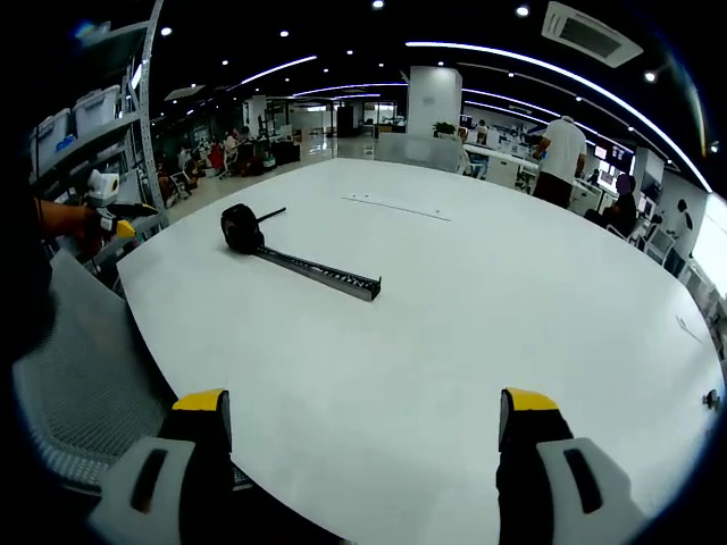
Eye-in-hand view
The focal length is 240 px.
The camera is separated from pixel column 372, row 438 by eighteen centimetres.
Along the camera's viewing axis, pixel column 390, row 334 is twenty-eight centimetres out.
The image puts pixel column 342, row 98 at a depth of five hundred fourteen centimetres.
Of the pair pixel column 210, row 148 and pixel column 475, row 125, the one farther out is pixel column 475, row 125.
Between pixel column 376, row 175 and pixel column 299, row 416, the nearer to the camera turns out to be pixel column 299, row 416.
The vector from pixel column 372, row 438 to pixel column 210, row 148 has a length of five hundred fifty-eight centimetres.
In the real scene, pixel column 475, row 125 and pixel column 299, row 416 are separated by seven hundred fourteen centimetres, point to point.
